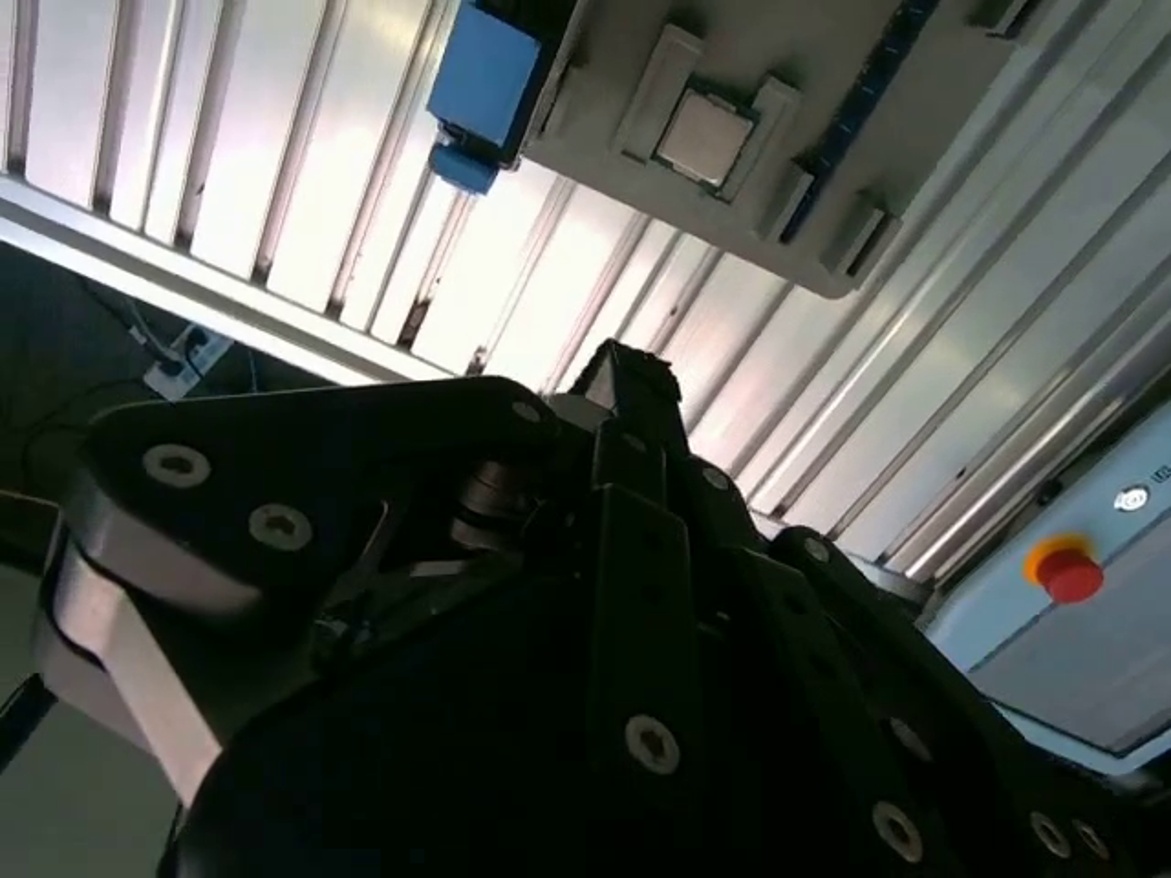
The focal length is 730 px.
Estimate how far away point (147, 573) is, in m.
0.068
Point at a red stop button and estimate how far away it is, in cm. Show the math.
Position in the image: (1071, 575)
Opposite edges: (1051, 594), (1088, 557)
Size in the image = √((1088 - 1051)² + (594 - 557)²) = 52 px
Real size ≈ 2.7 cm
Depth = focal length · real size / size in the image = 730 · 2.7 / 52 = 37.9 cm
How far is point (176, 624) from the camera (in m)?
0.070
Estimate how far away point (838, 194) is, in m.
0.331
